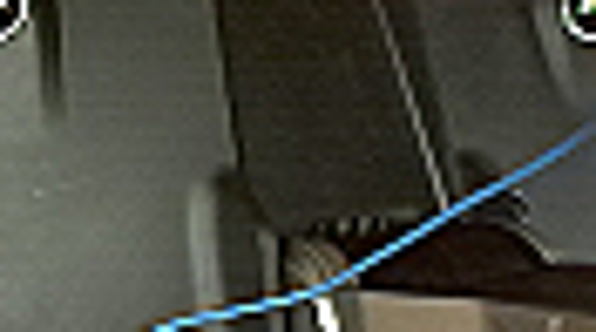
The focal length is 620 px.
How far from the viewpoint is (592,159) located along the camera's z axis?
60.8 centimetres

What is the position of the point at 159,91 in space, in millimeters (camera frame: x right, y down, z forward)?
(-101, -54, 439)

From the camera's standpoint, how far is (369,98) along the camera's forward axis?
546mm

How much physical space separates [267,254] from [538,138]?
29.6 centimetres

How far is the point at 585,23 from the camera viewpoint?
63.3 cm

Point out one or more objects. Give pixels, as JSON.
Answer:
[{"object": "blue cable", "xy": [436, 220]}]

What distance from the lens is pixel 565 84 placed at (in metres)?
0.61

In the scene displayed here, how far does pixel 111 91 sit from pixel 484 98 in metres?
0.33

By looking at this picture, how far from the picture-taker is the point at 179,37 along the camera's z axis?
0.46 metres

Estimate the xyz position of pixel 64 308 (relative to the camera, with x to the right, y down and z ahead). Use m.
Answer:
(-0.148, 0.091, 0.379)

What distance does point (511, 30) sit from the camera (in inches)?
23.85

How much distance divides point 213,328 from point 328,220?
0.14 meters

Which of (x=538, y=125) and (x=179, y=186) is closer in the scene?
(x=179, y=186)

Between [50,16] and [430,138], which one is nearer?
[50,16]

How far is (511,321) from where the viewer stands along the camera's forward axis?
0.880 feet

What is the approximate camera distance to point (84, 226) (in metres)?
0.40

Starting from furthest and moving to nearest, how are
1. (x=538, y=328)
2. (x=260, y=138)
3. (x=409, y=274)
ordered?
1. (x=260, y=138)
2. (x=409, y=274)
3. (x=538, y=328)

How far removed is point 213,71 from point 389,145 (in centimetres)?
17.0
